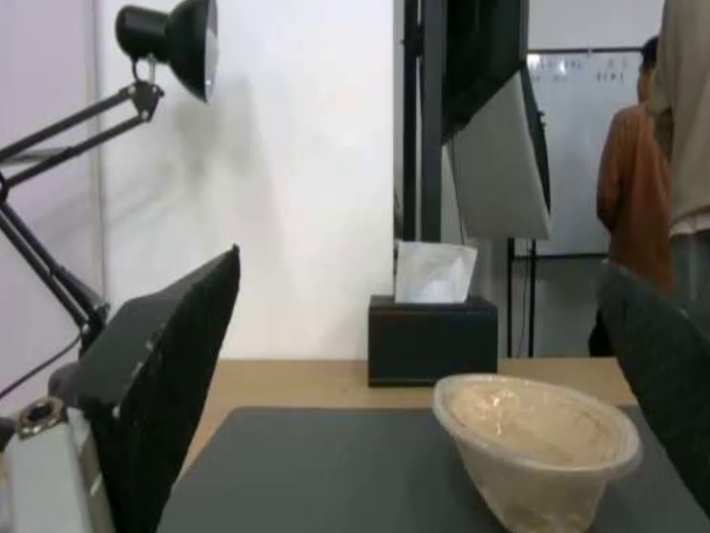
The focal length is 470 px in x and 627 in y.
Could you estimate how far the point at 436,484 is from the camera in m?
0.451

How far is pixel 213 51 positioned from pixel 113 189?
310mm

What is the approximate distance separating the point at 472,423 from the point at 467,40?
0.679 m

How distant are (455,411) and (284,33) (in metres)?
0.627

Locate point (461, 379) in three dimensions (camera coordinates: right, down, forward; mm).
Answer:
(113, 89, 483)

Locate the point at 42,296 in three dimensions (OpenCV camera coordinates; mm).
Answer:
(-560, 41, 859)

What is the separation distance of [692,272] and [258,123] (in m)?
1.144

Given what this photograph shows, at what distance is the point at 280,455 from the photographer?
520 millimetres

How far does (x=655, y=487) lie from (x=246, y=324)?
2.243 ft

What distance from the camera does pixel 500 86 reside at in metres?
0.899

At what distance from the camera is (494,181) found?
1968mm

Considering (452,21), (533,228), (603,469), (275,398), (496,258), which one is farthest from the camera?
(496,258)

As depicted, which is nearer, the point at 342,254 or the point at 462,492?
the point at 462,492

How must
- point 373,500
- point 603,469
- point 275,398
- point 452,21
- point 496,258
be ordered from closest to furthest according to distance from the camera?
1. point 603,469
2. point 373,500
3. point 275,398
4. point 452,21
5. point 496,258

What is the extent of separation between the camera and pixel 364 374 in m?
0.788

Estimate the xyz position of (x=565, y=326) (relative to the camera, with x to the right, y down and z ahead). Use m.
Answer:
(1.425, 0.301, 3.055)

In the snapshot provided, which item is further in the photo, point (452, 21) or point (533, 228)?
point (533, 228)

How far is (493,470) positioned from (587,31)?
3.244 m

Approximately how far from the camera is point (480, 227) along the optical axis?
2163 mm

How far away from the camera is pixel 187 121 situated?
2.863 ft

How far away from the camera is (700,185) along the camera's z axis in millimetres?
1086

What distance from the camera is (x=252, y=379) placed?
2.556ft
